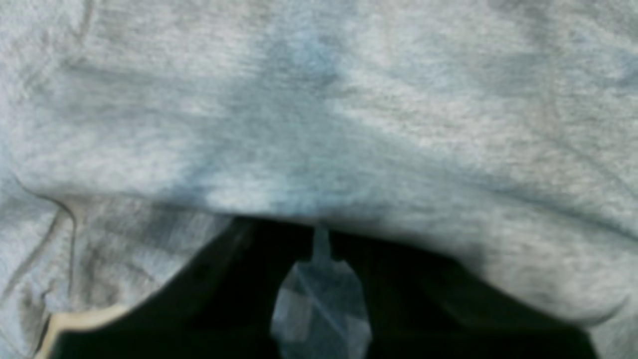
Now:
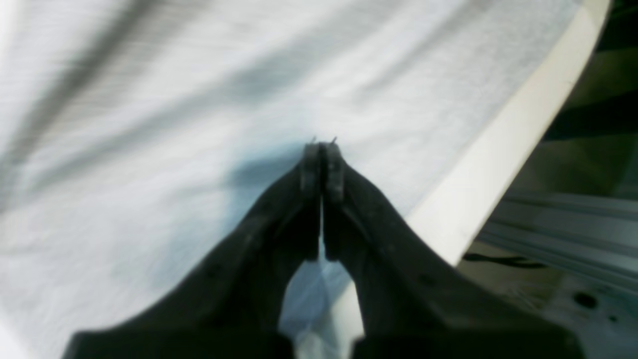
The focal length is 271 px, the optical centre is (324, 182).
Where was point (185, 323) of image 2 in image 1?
on the gripper
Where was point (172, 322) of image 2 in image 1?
on the gripper
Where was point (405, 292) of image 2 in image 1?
on the gripper
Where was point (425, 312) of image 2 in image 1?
on the gripper
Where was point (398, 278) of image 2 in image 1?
on the gripper
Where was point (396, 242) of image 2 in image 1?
on the gripper
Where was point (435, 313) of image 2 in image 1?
on the gripper
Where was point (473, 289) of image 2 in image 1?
on the gripper
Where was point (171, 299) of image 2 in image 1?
on the gripper
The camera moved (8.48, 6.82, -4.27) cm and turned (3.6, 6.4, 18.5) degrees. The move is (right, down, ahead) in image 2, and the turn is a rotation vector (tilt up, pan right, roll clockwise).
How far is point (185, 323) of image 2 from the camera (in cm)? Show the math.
In image 1: it moves with the camera, so can't triangulate
Depth ~ 4.9 cm
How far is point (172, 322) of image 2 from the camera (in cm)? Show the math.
In image 1: it moves with the camera, so can't triangulate
Depth ~ 5.0 cm
